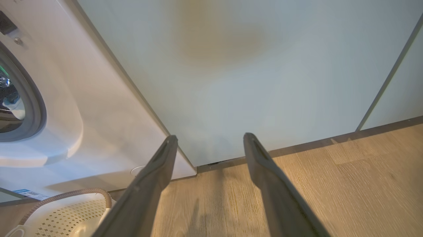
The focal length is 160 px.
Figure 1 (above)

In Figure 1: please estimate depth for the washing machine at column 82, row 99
0.243 m.
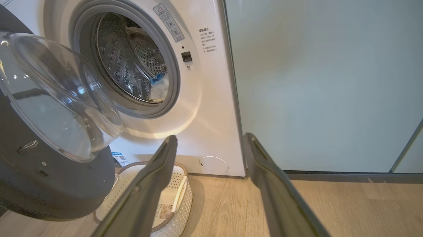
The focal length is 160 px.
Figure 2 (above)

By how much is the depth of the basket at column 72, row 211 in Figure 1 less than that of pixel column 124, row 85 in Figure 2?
0.162 m.
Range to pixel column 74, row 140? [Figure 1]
0.333 m.
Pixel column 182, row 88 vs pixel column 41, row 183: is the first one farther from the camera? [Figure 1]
No.
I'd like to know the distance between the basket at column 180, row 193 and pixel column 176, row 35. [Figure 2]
0.414 m.
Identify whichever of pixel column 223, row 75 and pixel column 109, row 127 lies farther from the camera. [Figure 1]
Pixel column 109, row 127.
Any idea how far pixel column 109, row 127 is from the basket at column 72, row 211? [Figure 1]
0.363 m.
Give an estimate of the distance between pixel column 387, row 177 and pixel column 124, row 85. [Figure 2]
0.957 m.
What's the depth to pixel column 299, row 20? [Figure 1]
0.194 m.
